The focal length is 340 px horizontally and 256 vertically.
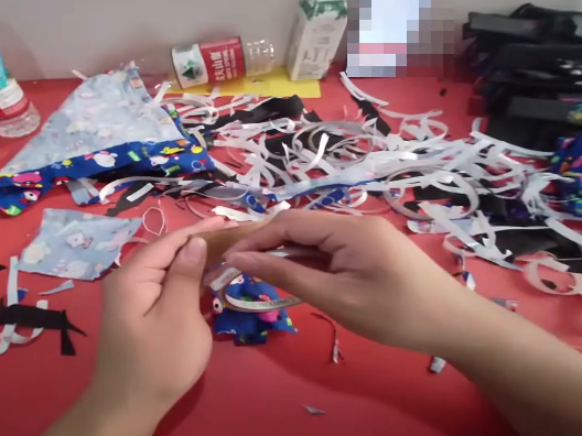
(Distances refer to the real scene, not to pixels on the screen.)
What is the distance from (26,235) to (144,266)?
186mm

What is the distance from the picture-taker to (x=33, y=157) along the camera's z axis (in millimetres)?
300

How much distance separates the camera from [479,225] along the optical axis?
1.193 ft

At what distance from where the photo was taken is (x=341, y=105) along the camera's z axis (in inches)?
18.17

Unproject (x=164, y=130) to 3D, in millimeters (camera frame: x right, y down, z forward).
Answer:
(-139, -131, 359)

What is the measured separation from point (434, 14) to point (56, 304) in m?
0.591

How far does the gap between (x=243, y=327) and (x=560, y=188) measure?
1.151 feet

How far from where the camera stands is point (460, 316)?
0.606 ft

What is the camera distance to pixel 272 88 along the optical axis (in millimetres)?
468

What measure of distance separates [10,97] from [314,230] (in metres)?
0.370

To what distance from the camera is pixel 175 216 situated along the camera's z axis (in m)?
0.315

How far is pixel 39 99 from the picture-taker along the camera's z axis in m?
0.428

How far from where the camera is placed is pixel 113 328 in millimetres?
160

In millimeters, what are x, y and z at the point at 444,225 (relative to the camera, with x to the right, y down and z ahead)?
(129, 8, 357)

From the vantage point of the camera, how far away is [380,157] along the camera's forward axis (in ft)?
1.252

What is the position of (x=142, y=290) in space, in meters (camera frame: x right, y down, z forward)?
(-0.078, 0.052, 0.173)

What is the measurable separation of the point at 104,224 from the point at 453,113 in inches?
17.61

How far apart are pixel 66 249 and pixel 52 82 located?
40.1 centimetres
